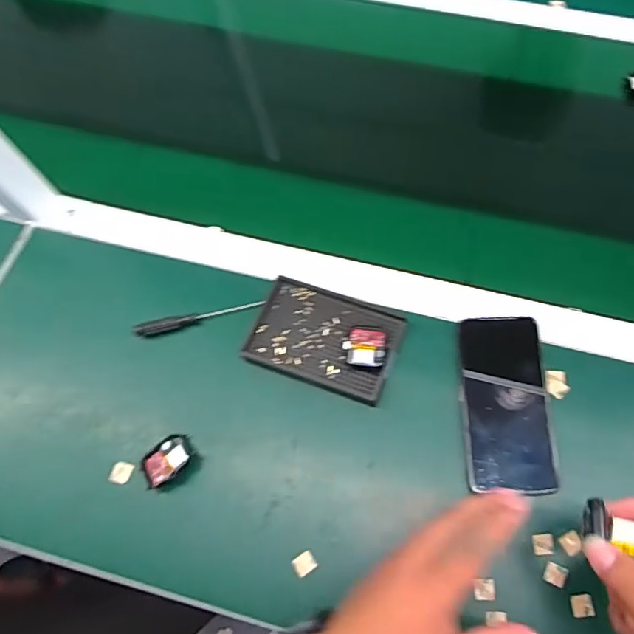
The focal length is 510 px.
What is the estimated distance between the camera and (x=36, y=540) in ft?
1.51

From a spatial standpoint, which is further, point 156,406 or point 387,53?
point 387,53

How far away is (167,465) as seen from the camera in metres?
0.47

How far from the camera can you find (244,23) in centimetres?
84.3

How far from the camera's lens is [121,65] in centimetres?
131.0

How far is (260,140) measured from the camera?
1.04 meters

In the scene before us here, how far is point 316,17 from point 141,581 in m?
0.78

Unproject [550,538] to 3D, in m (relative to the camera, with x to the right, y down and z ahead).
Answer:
(0.198, 0.187, 0.390)

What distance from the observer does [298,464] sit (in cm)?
46.0

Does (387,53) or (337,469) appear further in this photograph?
(387,53)

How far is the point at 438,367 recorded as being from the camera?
1.508 ft

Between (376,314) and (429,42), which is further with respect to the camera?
(429,42)

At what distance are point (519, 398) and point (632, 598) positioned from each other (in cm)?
18.9

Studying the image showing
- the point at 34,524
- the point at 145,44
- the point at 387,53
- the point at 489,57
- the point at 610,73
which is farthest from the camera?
the point at 145,44

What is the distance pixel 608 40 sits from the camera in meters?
0.60

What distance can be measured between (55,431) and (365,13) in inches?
27.29

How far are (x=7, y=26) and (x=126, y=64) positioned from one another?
22.5 cm

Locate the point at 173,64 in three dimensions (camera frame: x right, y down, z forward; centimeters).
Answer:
(-33.0, -61.2, 134.1)

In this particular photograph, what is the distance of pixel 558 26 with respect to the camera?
2.120ft

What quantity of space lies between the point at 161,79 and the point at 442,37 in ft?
2.74

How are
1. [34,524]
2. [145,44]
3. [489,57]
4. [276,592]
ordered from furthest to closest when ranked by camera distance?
1. [145,44]
2. [489,57]
3. [34,524]
4. [276,592]

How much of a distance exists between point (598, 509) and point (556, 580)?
11.5 cm

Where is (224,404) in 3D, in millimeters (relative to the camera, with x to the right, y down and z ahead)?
(-82, 86, 498)
